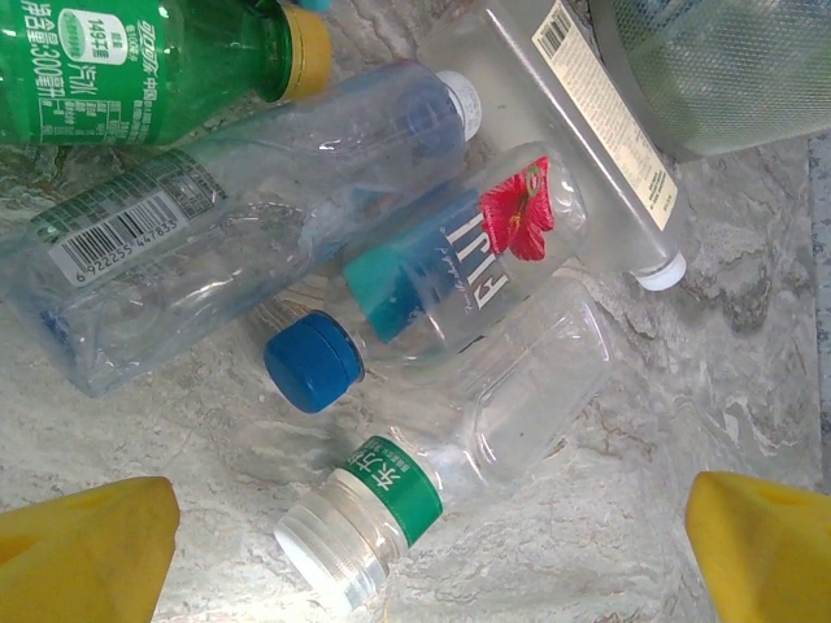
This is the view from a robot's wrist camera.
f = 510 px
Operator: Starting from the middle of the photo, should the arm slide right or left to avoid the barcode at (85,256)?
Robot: right
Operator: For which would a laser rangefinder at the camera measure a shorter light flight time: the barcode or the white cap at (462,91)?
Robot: the barcode
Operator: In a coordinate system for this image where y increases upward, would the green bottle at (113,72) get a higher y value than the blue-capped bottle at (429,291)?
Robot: yes
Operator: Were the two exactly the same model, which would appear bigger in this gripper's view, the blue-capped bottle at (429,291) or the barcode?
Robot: the barcode
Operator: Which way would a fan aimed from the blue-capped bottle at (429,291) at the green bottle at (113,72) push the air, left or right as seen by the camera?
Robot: left
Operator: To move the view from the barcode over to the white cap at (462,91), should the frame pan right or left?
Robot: right
